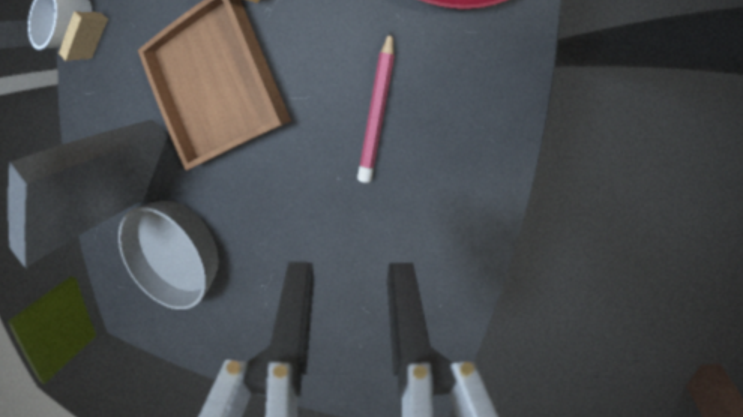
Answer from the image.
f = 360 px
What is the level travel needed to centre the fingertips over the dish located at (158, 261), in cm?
24.4
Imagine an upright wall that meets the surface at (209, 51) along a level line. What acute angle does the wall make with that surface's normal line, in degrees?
0
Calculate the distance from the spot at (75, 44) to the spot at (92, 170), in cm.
16.2
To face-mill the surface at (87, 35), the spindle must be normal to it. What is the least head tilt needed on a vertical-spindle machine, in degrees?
90
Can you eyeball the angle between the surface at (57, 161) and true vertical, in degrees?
0
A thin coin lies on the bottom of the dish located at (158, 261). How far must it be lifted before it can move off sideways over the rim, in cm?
2.7
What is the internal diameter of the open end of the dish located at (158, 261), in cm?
11.2
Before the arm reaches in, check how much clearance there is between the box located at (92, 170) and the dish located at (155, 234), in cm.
0.5
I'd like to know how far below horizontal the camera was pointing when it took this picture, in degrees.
67
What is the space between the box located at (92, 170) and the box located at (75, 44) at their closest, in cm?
11.9
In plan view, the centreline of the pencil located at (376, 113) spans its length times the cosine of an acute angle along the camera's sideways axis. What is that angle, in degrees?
79
